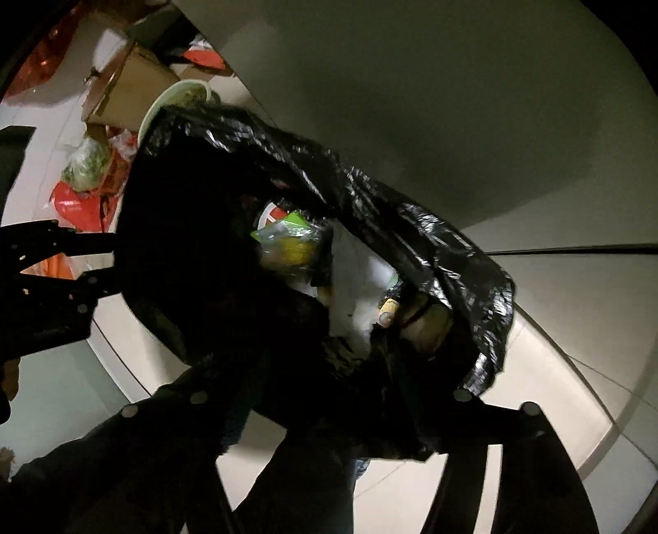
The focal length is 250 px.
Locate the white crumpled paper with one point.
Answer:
(354, 283)

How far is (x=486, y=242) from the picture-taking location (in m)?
0.29

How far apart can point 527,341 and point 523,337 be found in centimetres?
2.1

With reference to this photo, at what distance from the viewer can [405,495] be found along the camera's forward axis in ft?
1.65

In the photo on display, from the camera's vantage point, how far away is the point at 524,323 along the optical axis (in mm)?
453

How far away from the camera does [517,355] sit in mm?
463

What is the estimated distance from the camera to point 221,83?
55.2cm

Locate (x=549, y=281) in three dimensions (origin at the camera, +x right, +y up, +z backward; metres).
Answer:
(0.267, 0.004, -0.225)

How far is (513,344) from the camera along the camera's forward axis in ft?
1.51

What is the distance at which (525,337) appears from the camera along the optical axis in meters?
0.46

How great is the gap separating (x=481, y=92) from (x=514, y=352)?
1.876 feet

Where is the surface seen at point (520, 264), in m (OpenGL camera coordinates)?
(0.242, 0.027, -0.258)

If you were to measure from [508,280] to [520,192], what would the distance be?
0.236ft

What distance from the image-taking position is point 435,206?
31.3 centimetres
